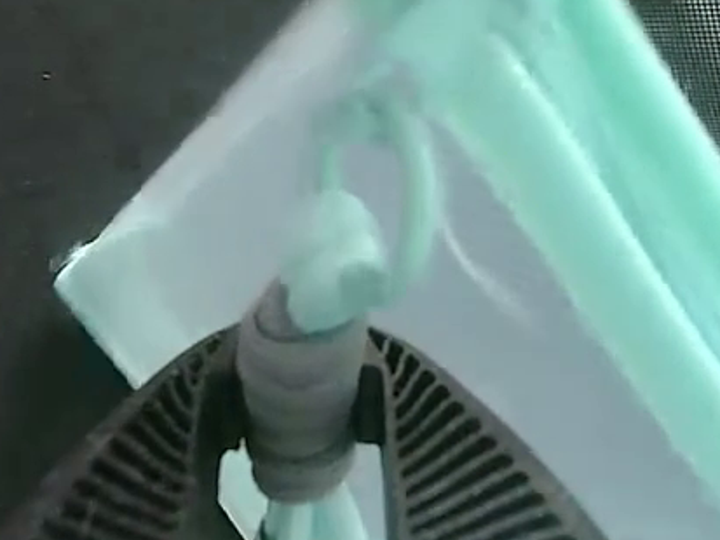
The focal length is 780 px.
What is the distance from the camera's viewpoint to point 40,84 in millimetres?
287

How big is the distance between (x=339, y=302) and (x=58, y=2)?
249mm

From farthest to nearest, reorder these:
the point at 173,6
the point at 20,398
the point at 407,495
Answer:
1. the point at 173,6
2. the point at 20,398
3. the point at 407,495

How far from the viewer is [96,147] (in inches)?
11.23

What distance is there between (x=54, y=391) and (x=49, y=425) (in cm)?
1.1

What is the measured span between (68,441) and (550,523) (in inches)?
7.11

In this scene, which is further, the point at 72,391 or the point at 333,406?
the point at 72,391

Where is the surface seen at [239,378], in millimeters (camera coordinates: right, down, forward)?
(-19, 18, 127)

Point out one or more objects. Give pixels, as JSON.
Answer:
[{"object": "pouch", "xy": [591, 187]}]

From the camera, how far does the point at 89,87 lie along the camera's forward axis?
11.64 inches

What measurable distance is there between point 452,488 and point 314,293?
3.5cm

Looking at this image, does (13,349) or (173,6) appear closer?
(13,349)

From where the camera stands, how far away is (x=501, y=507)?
94 millimetres

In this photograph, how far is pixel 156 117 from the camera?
0.304 meters

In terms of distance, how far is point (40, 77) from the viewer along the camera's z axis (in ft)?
0.947

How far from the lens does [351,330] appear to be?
4.81 inches

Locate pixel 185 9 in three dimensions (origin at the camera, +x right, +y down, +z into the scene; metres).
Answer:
(-0.075, -0.112, 0.338)

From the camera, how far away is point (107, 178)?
0.281m
